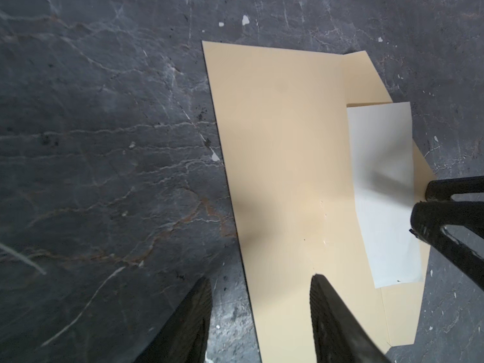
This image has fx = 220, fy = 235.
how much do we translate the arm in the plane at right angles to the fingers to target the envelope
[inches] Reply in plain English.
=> Roughly 0.5 inches to the right and 1.4 inches up.
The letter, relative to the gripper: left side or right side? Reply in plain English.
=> Hmm, right.
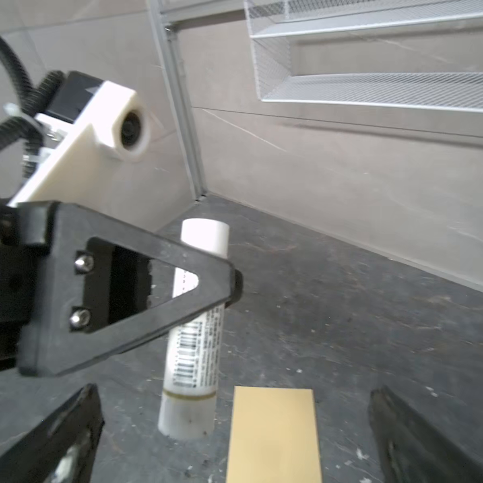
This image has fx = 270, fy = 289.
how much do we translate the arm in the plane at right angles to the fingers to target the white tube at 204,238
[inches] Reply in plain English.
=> Roughly 0.5 inches to the left and 1.2 inches up.
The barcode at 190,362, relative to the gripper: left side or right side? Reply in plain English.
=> Hmm, left.
